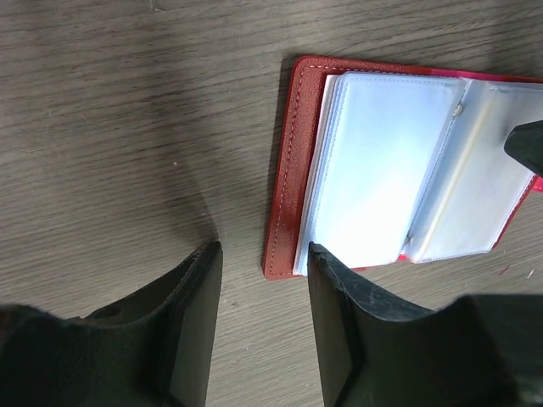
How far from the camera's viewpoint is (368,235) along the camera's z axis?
16.5 cm

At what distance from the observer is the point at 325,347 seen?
4.06 inches

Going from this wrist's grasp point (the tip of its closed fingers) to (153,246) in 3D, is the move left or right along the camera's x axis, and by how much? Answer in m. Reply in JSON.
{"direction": "left", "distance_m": 0.047}

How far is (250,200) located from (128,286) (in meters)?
0.067

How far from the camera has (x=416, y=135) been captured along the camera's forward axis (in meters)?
0.142

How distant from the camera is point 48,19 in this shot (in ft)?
0.304

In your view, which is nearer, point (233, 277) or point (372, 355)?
point (372, 355)

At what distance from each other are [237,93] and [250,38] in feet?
0.061

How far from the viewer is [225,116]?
0.122 meters

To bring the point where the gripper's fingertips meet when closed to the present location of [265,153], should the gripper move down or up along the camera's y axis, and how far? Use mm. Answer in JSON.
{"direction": "up", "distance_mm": 39}

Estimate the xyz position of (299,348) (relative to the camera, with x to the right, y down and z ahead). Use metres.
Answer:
(0.017, 0.093, 0.215)

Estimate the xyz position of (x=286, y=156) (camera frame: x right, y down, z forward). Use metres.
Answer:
(0.006, -0.020, 0.135)

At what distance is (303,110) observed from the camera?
0.126 meters

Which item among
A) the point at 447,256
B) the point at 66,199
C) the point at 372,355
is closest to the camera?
the point at 372,355

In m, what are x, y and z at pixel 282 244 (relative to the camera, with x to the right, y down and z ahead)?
(0.005, 0.019, 0.158)

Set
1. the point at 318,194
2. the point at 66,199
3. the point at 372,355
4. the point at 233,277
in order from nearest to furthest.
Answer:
the point at 372,355, the point at 66,199, the point at 318,194, the point at 233,277

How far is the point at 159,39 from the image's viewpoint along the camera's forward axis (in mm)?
103

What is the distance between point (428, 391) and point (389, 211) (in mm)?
123

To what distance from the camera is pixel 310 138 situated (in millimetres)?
133

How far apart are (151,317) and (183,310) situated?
0.017 m

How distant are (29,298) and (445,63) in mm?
199

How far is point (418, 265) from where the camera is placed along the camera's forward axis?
207 millimetres

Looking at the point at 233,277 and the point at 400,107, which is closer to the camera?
the point at 400,107

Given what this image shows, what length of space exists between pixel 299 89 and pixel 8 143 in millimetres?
98

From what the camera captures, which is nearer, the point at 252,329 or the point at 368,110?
the point at 368,110

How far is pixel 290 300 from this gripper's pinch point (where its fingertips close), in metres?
0.054

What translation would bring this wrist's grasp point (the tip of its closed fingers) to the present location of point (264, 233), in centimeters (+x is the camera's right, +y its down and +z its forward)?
(0.0, -0.5, 0.7)
